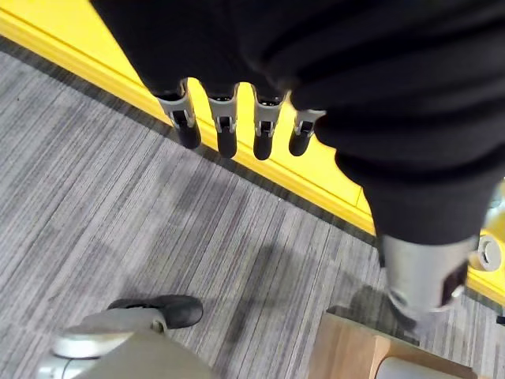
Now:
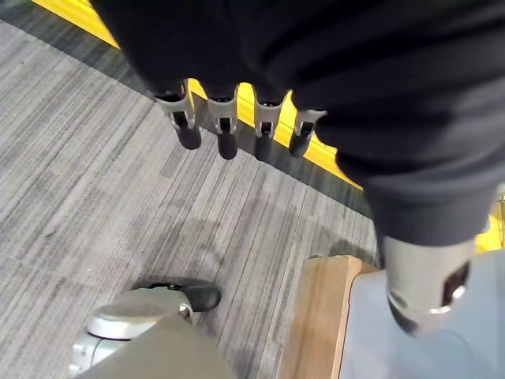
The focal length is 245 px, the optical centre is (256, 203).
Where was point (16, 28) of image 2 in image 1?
[10, 56]
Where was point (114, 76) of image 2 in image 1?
[119, 110]
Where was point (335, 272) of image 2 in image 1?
[359, 348]
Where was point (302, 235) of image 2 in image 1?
[322, 283]
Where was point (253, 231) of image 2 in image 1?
[268, 281]
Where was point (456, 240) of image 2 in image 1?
on the gripper
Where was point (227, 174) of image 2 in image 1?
[242, 216]
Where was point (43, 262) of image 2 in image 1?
[46, 328]
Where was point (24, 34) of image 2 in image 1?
[19, 64]
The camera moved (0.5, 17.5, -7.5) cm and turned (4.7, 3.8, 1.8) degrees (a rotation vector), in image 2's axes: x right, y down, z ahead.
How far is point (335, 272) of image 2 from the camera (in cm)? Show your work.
In image 1: (359, 348)
Lens distortion: small
Without the rotation = (359, 348) rotated by (-4.7, -3.8, -1.8) degrees = (350, 369)
Disparity in y = 369 − 272 = 97 px
Pixels from centre = 369 − 203 = 166 px
Depth = (focal length × move down − pixels from centre × move ahead) / disparity = (245 × 17.5 − 166 × (-7.5)) / 97 = (4287.5 − (-1245)) / 97 = 5532.5 / 97 = 57.0 cm
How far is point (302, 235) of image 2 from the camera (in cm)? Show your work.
In image 1: (322, 283)
Lens distortion: small
Without the rotation = (322, 283) rotated by (-4.7, -3.8, -1.8) degrees = (309, 302)
Disparity in y = 302 − 235 = 67 px
Pixels from centre = 302 − 203 = 99 px
Depth = (focal length × move down − pixels from centre × move ahead) / disparity = (245 × 17.5 − 99 × (-7.5)) / 67 = (4287.5 − (-742.5)) / 67 = 5030 / 67 = 75.1 cm
